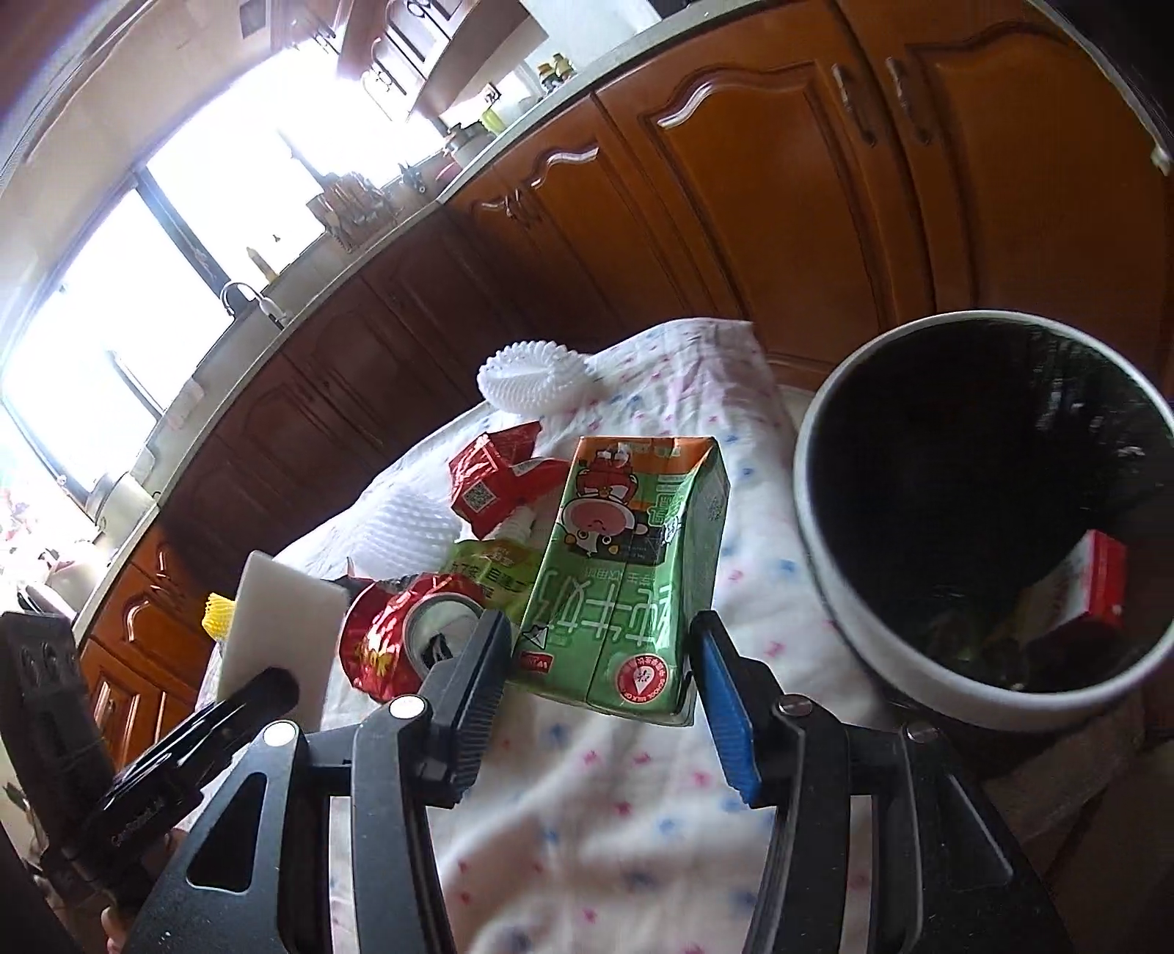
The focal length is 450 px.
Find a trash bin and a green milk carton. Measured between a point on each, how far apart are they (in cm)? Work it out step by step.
Trash bin: pixel (828, 588), depth ~ 13.7 cm
Green milk carton: pixel (623, 573), depth ~ 12.1 cm
Gap across the image ~ 7.2 cm
Depth gap = 13.7 - 12.1 = 1.6 cm
Distance = sqrt(gap across the image**2 + depth gap**2) = sqrt(7.2**2 + 1.6**2) = 7.4 cm
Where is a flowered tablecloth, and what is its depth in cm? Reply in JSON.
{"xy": [623, 808], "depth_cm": 13.9}
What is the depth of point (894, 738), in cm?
6.7
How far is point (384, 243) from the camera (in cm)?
114.1
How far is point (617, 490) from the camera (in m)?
0.137
